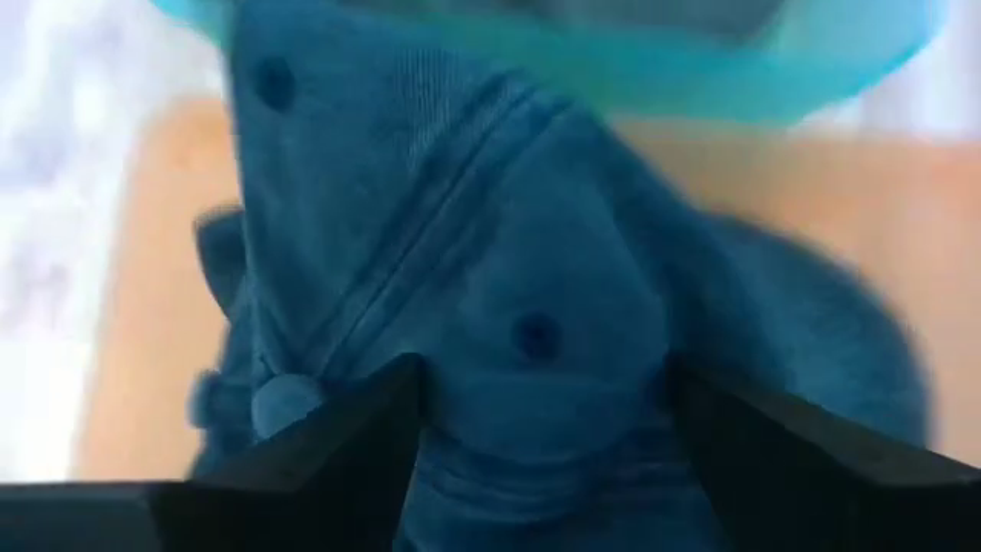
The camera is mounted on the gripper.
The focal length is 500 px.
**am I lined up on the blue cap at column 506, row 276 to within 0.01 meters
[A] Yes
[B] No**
B

